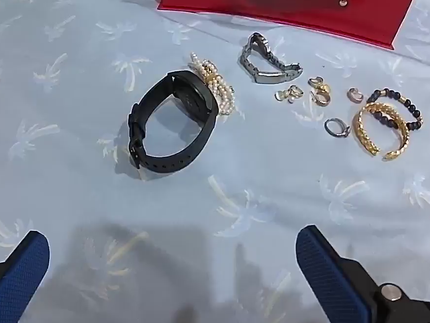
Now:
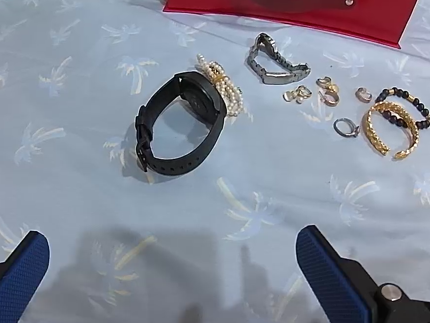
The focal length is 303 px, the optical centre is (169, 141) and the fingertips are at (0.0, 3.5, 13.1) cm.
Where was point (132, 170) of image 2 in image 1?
[125, 167]
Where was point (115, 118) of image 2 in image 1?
[108, 115]
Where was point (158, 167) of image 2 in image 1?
[151, 164]
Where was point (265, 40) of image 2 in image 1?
[258, 39]
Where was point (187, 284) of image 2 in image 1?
[179, 281]
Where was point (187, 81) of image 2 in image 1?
[180, 80]
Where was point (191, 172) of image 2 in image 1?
[182, 170]
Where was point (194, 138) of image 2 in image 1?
[186, 136]
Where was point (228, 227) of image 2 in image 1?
[218, 224]
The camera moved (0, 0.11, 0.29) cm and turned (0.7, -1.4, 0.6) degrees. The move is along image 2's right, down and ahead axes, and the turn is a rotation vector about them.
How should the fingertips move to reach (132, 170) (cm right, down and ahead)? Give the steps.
Match in image 1: (125, 167)
Lens distortion: small
Without the rotation = (125, 167) rotated by (-0.7, 1.4, -0.6) degrees = (133, 171)
Disparity in x = 133 - 132 = 1 px, too small to triangulate
Depth ≈ 22.7 cm
Right of the camera = (x - centre x) * depth / focal length = (132 - 169) * 22.7 / 303 = -2.8 cm
Down from the camera = (y - centre y) * depth / focal length = (170 - 141) * 22.7 / 303 = 2.2 cm
Offset = (right, down, depth) - fingertips = (-2.8, 2.2, 22.7) - (0.0, 3.5, 13.1) = (-2.8, -1.3, 9.6) cm
If I closed now, would that point be between the fingertips? no
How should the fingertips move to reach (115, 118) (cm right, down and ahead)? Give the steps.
Match in image 1: (108, 115)
Lens distortion: small
Without the rotation = (108, 115) rotated by (-0.7, 1.4, -0.6) degrees = (115, 119)
Disparity in y = 119 - 118 = 1 px, too small to triangulate
Depth ≈ 25.9 cm
Right of the camera = (x - centre x) * depth / focal length = (115 - 169) * 25.9 / 303 = -4.6 cm
Down from the camera = (y - centre y) * depth / focal length = (118 - 141) * 25.9 / 303 = -2.0 cm
Offset = (right, down, depth) - fingertips = (-4.6, -2.0, 25.9) - (0.0, 3.5, 13.1) = (-4.6, -5.5, 12.8) cm
If I closed now, would that point be between the fingertips? no
